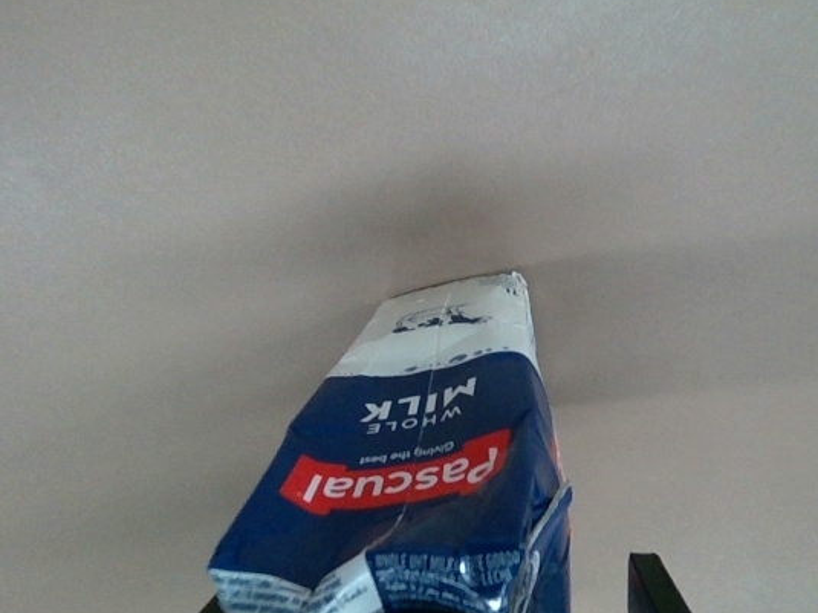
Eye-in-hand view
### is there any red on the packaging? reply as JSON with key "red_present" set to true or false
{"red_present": true}

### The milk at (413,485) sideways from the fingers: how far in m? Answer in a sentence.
I'd say 0.007 meters to the left.

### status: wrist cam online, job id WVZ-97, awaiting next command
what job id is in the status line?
The job id is WVZ-97.

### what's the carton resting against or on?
a plain light grayish surface

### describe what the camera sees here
A blue and white Pascual whole milk carton appears upside down against a plain grayish surface, with a dark gripper tip at the bottom right.

